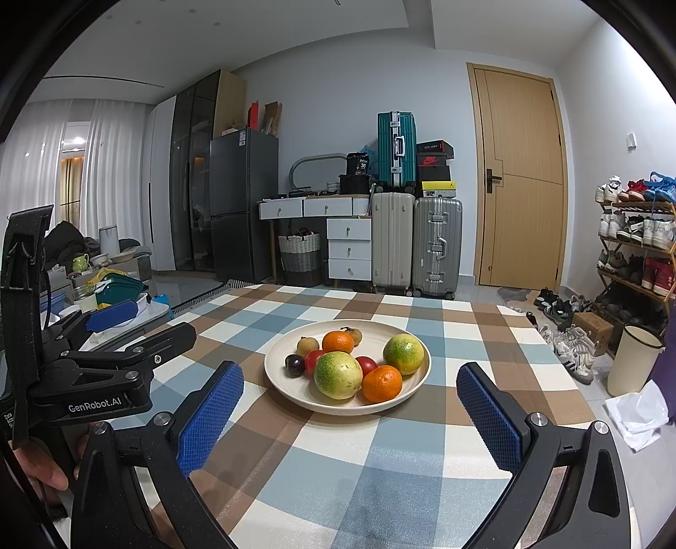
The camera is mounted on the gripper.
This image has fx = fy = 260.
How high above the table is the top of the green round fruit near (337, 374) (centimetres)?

5

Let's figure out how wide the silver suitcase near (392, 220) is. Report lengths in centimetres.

29

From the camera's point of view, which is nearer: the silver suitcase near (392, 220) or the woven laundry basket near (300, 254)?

silver suitcase

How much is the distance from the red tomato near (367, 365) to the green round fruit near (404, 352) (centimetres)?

4

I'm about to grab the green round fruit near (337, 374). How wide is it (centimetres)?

5

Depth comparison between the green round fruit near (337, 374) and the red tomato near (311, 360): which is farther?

red tomato

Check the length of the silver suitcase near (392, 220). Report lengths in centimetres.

69

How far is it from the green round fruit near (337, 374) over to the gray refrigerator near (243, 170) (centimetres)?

225

